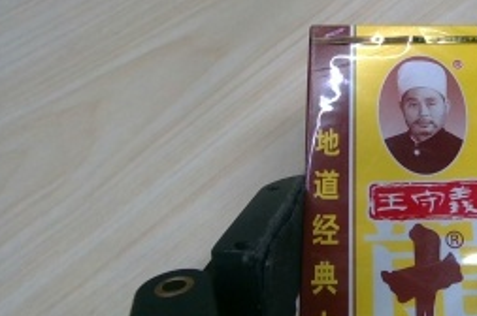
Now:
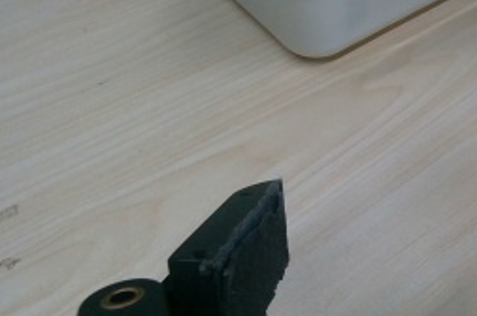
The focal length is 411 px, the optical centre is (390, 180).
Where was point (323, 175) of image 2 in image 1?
[281, 64]
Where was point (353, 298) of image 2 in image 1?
hidden
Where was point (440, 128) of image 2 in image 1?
[416, 3]
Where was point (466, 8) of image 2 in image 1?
out of view
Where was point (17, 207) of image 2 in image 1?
out of view
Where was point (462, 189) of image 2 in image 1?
hidden
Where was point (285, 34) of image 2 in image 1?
out of view
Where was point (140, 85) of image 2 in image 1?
out of view
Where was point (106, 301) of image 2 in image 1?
on the gripper
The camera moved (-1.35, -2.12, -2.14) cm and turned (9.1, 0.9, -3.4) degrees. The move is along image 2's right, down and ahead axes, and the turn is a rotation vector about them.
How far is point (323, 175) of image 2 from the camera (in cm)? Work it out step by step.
Match in image 1: (281, 64)
Lens distortion: small
Without the rotation = (281, 64) rotated by (-9.1, -0.9, 3.4) degrees = (283, 125)
Shift in y = 125 - 175 = -50 px
Pixels from centre = 125 - 180 = -55 px
Depth = (focal length * move down - pixels from centre * move ahead) / shift = (411 * (-2.12) - (-55) * (-2.14)) / (-50) = (-871.32 - 117.7) / (-50) = -989.02 / (-50) = 19.8 cm
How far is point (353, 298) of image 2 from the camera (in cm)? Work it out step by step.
Match in image 1: hidden, so can't triangulate
Estimated depth ≈ 16.4 cm
